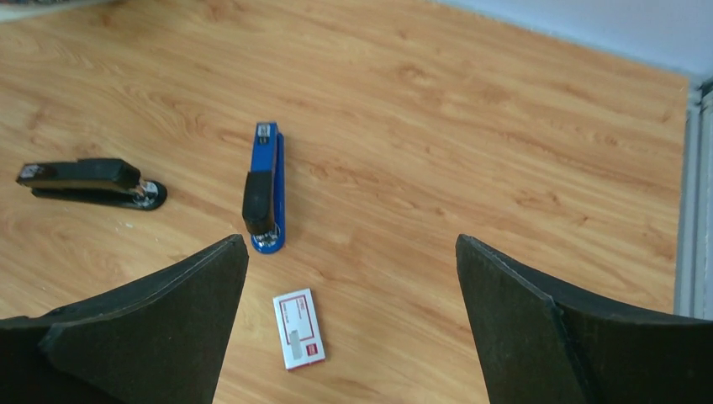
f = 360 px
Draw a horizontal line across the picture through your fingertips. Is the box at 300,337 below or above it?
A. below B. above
A.
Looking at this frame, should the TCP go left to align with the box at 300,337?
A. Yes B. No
A.
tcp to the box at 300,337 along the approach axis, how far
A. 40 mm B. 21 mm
A.
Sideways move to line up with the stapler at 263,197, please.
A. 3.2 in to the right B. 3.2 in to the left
B.
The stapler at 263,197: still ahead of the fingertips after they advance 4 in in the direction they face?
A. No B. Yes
B.
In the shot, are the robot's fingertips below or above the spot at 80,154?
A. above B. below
B.
